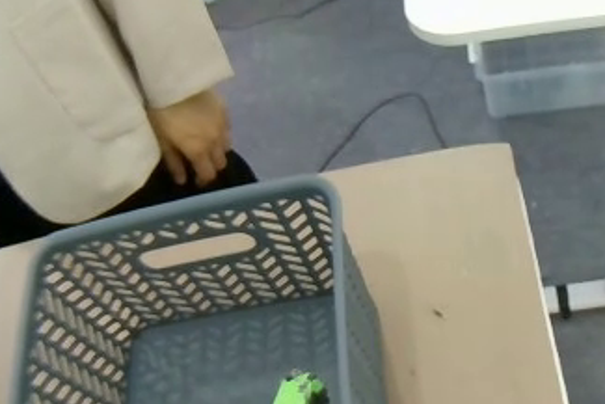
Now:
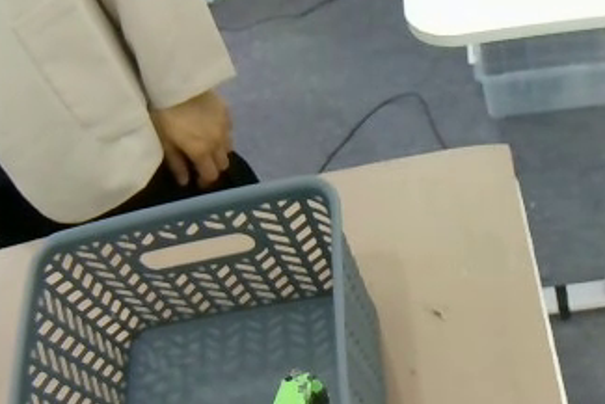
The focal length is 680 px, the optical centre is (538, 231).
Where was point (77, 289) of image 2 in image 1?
[77, 288]
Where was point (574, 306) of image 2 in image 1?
[575, 305]
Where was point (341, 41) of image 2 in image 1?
[342, 41]
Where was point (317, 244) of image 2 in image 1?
[318, 244]
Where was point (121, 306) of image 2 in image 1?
[122, 305]
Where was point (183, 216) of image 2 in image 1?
[183, 216]
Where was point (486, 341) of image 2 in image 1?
[487, 341]
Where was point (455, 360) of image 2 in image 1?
[455, 359]
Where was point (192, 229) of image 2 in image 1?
[192, 229]
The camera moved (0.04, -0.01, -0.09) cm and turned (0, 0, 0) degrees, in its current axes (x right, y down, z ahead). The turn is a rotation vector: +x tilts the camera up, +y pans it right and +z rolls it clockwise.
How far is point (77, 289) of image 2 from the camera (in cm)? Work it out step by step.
Match in image 1: (77, 288)
Lens distortion: too large to triangulate
Estimated depth ≈ 38.4 cm
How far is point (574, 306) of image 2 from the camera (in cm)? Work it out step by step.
Match in image 1: (575, 305)
Lens distortion: small
Without the rotation = (575, 305) rotated by (0, 0, 0) degrees = (575, 305)
Parallax in x = 575 − 574 = 1 px, too small to triangulate
Estimated depth ≈ 140.8 cm
